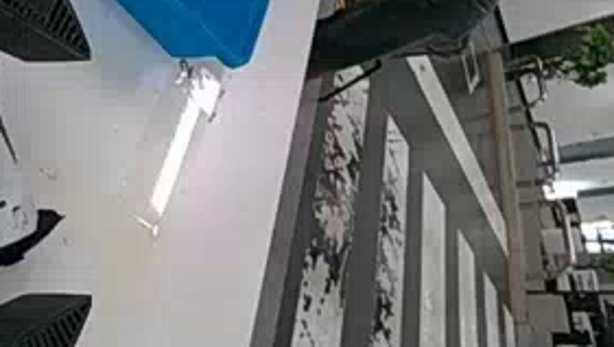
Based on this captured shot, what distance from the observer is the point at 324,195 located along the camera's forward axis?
236.3cm

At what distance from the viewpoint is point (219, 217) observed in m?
0.479

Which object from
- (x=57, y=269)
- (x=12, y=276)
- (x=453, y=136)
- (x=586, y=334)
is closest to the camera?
(x=12, y=276)

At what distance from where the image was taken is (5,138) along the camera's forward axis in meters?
0.260

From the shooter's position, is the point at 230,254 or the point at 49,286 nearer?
the point at 49,286

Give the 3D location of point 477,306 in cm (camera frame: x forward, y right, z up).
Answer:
(463.5, 158.4, -125.5)

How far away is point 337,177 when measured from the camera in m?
2.517

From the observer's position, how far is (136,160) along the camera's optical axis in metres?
0.395

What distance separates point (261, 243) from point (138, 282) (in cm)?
17.8

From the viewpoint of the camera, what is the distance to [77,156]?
34.5cm

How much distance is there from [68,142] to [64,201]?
46 millimetres

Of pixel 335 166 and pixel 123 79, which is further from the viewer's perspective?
pixel 335 166

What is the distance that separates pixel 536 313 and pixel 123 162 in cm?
702.4

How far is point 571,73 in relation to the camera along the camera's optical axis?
8.271m

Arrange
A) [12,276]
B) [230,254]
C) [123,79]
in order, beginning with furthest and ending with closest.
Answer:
[230,254], [123,79], [12,276]

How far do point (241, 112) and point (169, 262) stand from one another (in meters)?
0.208

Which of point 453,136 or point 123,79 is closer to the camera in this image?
point 123,79

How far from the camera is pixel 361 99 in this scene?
3040 millimetres

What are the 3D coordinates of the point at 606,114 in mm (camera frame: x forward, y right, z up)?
(8386, 4924, 980)

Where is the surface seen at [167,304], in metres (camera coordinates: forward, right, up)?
(0.398, -0.121, -0.113)

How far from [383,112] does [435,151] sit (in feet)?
3.927

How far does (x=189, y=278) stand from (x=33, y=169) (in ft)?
0.563

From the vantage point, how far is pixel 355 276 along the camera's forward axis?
2498 mm
